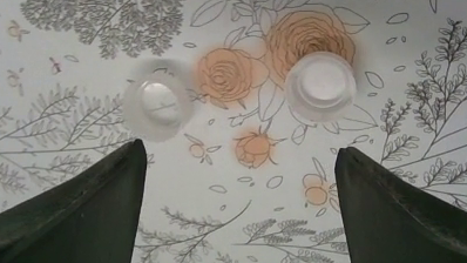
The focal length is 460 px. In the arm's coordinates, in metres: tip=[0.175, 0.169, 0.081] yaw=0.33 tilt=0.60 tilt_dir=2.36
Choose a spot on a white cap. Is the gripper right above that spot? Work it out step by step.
White cap: pixel (319, 85)
Spot straight below the gripper: (280, 95)
Error right in the picture ≈ 0.017 m
Error up in the picture ≈ 0.007 m
Picture right, in the arm's axes = (cos(yaw), sin(yaw)) = (cos(0.33), sin(0.33)) = (0.946, 0.324)
Picture up, in the arm's axes = (-sin(yaw), cos(yaw)) = (-0.324, 0.946)
Move = error right × picture right + error up × picture up = 0.017 × (0.946, 0.324) + 0.007 × (-0.324, 0.946) = (0.014, 0.012) m
New position = tip + move = (0.175, 0.169) + (0.014, 0.012) = (0.189, 0.181) m
Length of the move = √(0.014² + 0.012²) = 0.018 m
Lined up (within 0.02 m)? 0.018 < 0.02, so yes
